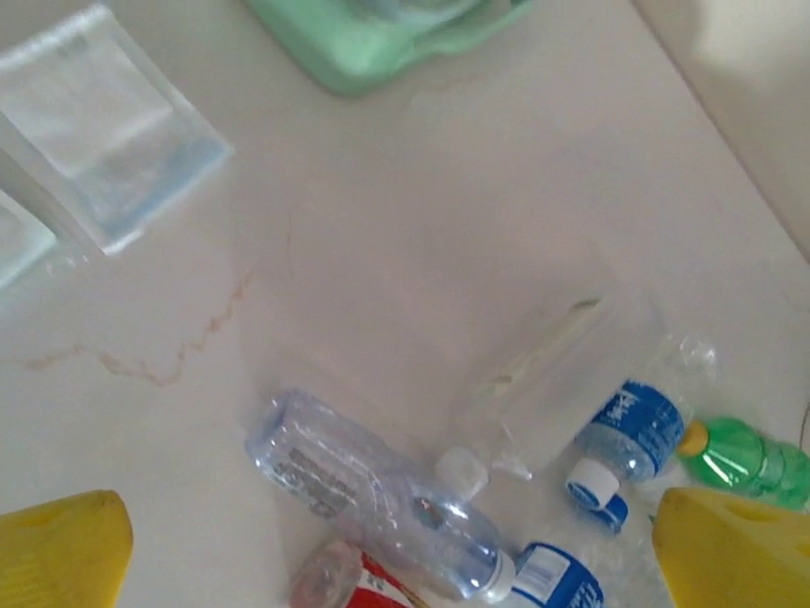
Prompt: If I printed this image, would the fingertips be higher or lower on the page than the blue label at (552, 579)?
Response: higher

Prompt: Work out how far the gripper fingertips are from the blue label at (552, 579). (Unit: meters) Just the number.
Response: 0.286

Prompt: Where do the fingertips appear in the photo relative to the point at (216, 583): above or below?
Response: above

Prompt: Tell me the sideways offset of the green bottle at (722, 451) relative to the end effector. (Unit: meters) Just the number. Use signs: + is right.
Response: 0.268

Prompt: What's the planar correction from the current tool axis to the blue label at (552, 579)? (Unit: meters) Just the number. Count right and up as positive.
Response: 0.104, -0.216

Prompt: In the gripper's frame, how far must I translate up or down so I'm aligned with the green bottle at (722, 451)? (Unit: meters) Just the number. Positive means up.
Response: -0.202

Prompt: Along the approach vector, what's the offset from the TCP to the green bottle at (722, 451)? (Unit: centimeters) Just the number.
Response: 26.2

